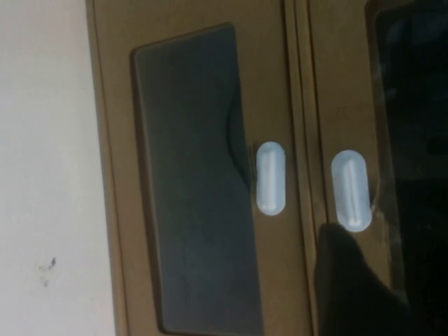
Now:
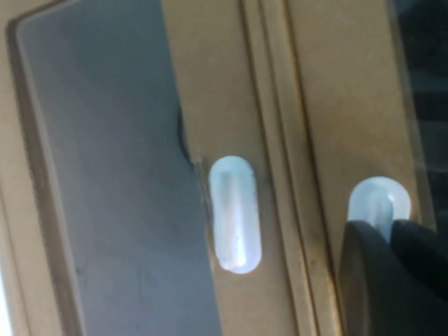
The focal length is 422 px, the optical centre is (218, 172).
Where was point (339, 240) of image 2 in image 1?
[329, 192]
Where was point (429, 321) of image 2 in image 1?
on the gripper
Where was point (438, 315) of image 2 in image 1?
on the gripper
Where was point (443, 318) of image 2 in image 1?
on the gripper
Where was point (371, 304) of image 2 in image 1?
on the gripper
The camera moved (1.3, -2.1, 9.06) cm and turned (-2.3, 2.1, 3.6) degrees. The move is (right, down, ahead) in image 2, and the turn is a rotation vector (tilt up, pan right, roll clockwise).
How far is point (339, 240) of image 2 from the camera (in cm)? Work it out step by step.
Match in image 1: (329, 192)
Lens distortion: small
With the camera's turn undone = (329, 192) rotated by (2.3, -2.1, -3.6) degrees = (313, 168)
Shift in y = 168 - 240 = -72 px
Pixels from centre = 168 - 172 = -4 px
Depth = (focal length × move down - pixels from centre × move ahead) / shift = (422 × (-2.1) - (-4) × 9.06) / (-72) = (-886.2 - (-36.24)) / (-72) = -849.96 / (-72) = 11.8 cm
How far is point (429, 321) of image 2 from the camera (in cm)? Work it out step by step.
Match in image 1: it moves with the camera, so can't triangulate
Estimated depth ≈ 4.6 cm
